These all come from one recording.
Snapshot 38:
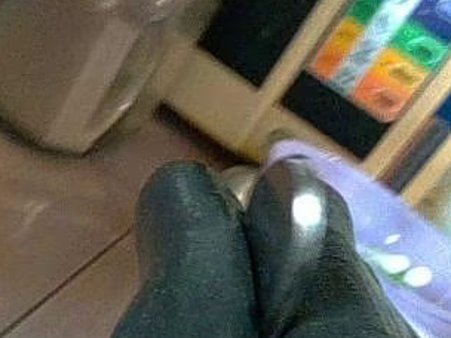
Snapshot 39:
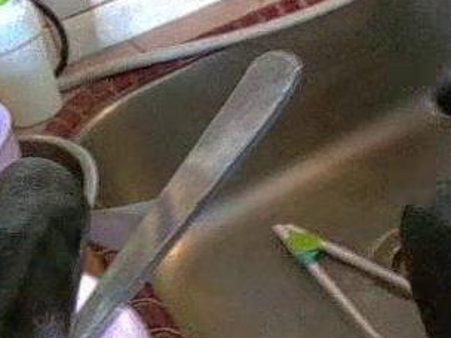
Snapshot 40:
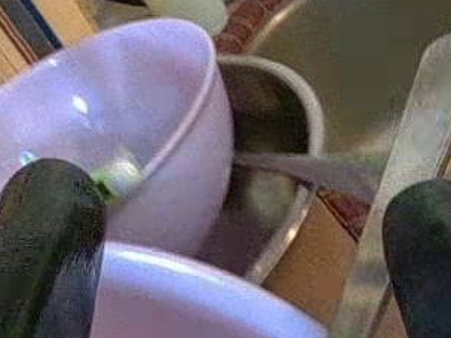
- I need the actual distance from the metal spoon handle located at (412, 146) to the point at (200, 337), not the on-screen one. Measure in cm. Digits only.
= 6.0
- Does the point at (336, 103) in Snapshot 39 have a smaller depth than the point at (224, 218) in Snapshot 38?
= No.
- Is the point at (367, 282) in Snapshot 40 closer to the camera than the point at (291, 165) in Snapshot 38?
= No.
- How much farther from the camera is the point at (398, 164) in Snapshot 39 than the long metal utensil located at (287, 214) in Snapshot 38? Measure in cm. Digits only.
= 46.1
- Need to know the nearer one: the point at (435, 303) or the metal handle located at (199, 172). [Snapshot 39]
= point at (435, 303)
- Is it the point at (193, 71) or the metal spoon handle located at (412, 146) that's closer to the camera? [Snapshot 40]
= metal spoon handle located at (412, 146)
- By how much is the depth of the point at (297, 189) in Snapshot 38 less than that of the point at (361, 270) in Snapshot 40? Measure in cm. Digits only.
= 3.5
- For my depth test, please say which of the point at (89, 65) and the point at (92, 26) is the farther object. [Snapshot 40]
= point at (92, 26)
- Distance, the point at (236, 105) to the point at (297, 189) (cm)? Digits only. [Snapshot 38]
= 34.8
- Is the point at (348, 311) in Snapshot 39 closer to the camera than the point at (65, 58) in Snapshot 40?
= No.
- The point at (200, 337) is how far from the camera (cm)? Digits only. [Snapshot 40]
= 10.9
